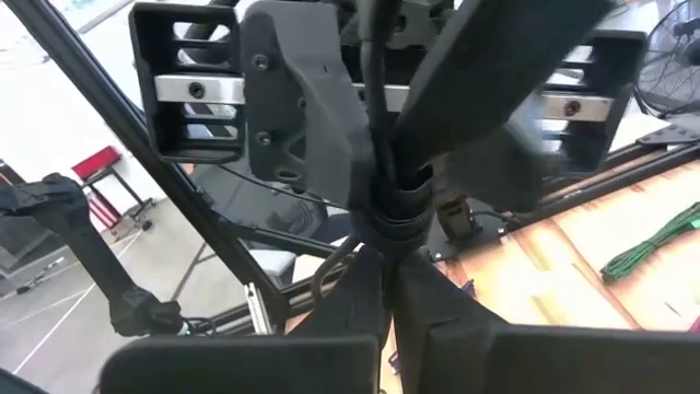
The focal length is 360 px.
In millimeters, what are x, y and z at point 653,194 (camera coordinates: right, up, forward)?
(446, 7, 510)

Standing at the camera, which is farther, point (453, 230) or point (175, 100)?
point (453, 230)

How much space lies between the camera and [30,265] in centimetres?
458.0

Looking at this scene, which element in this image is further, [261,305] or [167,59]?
[261,305]

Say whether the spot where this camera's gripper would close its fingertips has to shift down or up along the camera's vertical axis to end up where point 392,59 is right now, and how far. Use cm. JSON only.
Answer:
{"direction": "up", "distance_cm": 7.3}

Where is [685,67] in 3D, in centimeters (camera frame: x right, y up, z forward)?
(164.0, 63.9, 170.5)

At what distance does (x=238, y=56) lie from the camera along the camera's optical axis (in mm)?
133

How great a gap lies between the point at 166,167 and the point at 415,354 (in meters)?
0.52

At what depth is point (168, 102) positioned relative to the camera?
0.14 m

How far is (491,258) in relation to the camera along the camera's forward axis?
1.809 feet

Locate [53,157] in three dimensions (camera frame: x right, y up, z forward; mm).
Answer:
(-3785, 545, 4523)

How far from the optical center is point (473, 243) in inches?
22.54

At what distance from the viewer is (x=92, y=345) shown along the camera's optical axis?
2652 mm

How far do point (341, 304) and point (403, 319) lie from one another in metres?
0.02

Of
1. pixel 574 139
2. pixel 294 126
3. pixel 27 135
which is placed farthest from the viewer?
pixel 27 135

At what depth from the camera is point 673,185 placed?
50.7 centimetres

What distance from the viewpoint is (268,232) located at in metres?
0.57

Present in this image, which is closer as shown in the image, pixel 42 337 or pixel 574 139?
pixel 574 139

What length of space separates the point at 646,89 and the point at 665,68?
112 millimetres

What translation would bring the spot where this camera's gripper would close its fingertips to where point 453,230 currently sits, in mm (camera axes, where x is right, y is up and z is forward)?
(166, -33, 477)

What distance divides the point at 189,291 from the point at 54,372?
44.09 inches

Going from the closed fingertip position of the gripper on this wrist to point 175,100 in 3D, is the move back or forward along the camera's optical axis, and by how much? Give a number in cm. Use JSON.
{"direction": "forward", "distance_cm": 2.9}

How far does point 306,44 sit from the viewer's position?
10.3cm

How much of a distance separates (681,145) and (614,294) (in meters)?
0.30

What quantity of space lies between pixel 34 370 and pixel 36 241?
2.58 m

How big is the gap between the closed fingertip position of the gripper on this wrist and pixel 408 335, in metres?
0.04

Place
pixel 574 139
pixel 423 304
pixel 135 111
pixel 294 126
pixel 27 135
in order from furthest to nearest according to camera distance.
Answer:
pixel 27 135, pixel 135 111, pixel 574 139, pixel 294 126, pixel 423 304
